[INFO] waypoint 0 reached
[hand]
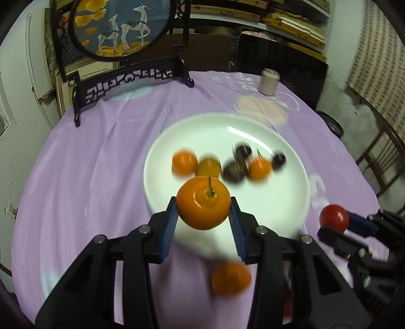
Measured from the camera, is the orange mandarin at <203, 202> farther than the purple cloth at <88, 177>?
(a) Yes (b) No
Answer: (b) No
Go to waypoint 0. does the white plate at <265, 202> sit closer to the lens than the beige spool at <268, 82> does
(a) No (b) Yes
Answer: (b) Yes
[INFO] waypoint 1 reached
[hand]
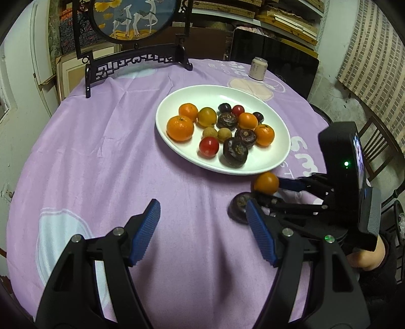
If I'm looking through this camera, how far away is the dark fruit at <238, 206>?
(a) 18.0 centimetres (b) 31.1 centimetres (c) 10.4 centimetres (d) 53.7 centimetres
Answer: (a) 18.0 centimetres
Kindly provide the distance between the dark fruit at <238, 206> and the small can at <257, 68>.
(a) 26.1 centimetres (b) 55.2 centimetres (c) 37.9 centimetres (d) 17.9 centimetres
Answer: (b) 55.2 centimetres
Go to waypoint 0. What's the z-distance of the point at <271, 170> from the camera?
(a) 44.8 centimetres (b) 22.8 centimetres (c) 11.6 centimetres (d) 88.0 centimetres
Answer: (b) 22.8 centimetres
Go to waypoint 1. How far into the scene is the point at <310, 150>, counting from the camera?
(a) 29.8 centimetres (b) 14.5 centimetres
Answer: (a) 29.8 centimetres
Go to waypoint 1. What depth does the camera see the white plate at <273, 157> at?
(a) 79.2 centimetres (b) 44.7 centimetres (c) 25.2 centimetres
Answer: (c) 25.2 centimetres
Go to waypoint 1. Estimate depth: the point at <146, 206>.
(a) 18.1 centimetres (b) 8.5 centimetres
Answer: (a) 18.1 centimetres
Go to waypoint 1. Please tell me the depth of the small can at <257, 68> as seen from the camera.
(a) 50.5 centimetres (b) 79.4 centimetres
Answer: (a) 50.5 centimetres
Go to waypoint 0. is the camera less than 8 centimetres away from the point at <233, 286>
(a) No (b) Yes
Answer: (a) No
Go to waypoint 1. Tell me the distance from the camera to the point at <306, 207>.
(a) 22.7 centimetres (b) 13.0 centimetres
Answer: (b) 13.0 centimetres
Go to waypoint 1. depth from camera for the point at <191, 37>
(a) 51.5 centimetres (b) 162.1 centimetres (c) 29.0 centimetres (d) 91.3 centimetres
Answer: (d) 91.3 centimetres
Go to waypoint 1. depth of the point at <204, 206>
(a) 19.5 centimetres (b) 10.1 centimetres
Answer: (a) 19.5 centimetres
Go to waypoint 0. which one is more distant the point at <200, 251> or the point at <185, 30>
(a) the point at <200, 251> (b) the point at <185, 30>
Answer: (b) the point at <185, 30>
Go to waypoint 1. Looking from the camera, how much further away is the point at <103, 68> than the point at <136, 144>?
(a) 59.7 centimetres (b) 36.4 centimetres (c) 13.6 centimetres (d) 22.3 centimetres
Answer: (c) 13.6 centimetres
